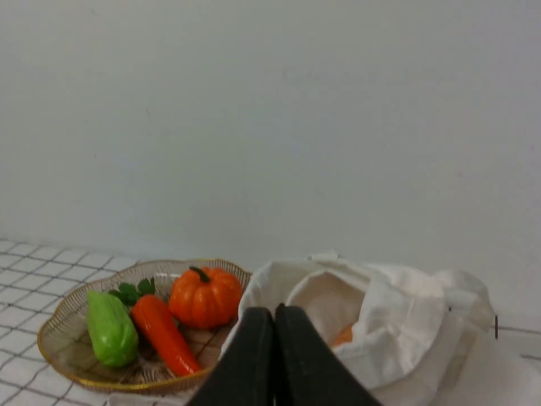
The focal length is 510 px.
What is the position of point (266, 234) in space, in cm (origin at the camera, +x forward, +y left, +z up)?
(68.5, 0.6, -4.3)

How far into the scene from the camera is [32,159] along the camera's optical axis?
753mm

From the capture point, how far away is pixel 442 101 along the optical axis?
1.810ft

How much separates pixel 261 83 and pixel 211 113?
77 millimetres

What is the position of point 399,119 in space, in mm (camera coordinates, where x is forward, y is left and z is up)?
(572, -141, 92)

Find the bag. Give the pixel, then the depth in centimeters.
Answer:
[392, 333], 43.1 centimeters

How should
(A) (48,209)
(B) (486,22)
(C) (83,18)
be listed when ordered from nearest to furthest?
1. (B) (486,22)
2. (C) (83,18)
3. (A) (48,209)

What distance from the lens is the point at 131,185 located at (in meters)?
0.72

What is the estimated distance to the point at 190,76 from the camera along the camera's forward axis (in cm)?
62.3

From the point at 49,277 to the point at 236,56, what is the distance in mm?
368

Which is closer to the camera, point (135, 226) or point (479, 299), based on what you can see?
point (479, 299)

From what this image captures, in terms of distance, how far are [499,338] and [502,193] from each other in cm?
16.7

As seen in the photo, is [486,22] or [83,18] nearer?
[486,22]

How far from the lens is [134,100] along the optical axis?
25.91 inches

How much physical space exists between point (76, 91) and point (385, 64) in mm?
402

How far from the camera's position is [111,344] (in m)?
0.49

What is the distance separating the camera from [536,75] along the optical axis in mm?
517

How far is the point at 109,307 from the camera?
533mm
